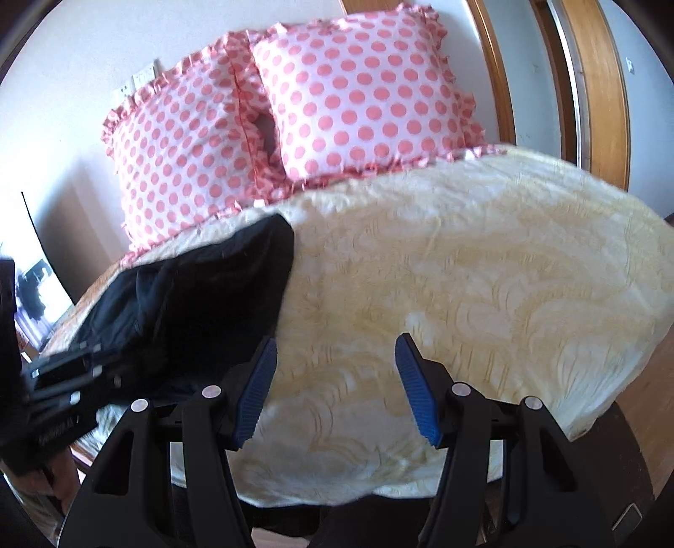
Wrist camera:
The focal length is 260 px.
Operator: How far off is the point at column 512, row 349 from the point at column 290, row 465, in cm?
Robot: 13.0
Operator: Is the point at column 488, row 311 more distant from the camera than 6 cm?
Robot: yes
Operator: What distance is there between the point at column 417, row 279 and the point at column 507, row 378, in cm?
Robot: 10.2
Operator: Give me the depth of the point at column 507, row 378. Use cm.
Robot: 10.4
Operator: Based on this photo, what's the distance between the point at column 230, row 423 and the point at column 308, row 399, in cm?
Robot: 7.7
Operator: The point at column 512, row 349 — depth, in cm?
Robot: 11.5
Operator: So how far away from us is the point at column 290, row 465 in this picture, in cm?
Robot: 10.2
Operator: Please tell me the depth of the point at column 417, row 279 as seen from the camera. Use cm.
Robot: 18.9
